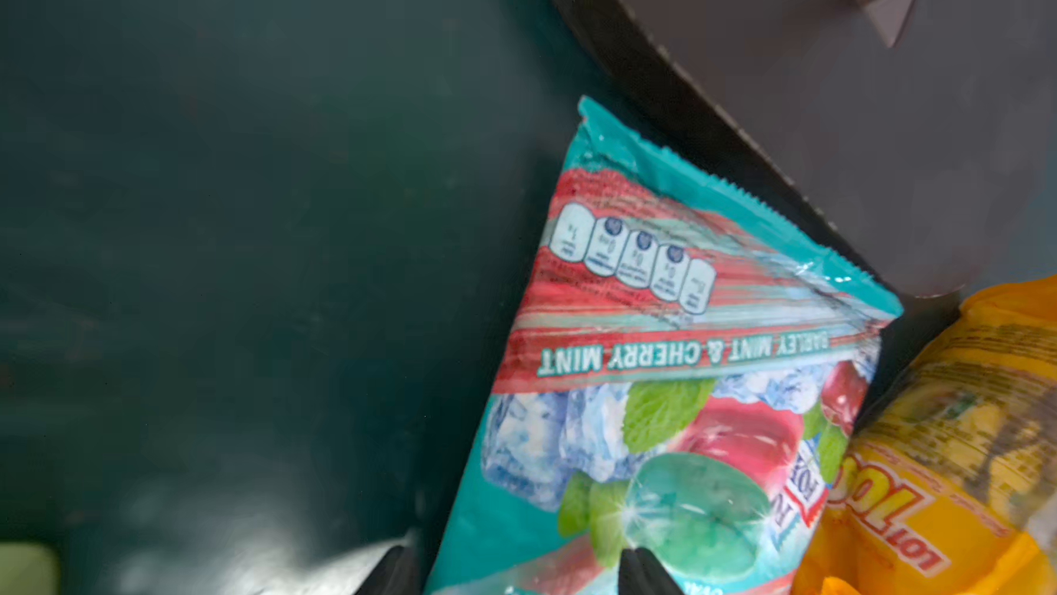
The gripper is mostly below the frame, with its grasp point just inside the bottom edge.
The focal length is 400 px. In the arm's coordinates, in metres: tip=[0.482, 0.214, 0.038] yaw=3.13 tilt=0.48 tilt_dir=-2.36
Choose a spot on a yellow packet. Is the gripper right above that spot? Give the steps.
Yellow packet: pixel (929, 574)
Going straight down, the gripper lands at: (515, 571)
Gap right in the image ≈ 0.123 m
Gap up in the image ≈ -0.015 m
Image right, in the arm's axes = (cos(yaw), sin(yaw)) = (cos(3.13), sin(3.13)) = (-1.000, 0.012)
Image up, in the arm's axes = (-sin(yaw), cos(yaw)) = (-0.012, -1.000)
Move = gap right × image right + gap up × image up = 0.123 × (-1.000, 0.012) + (-0.015) × (-0.012, -1.000) = (-0.123, 0.016) m
New position = tip + move = (0.482, 0.214) + (-0.123, 0.016) = (0.359, 0.230) m
Length of the move = √((-0.123)² + 0.016²) = 0.124 m
Lined up (within 0.02 m)? 0.124 ≥ 0.02, so no
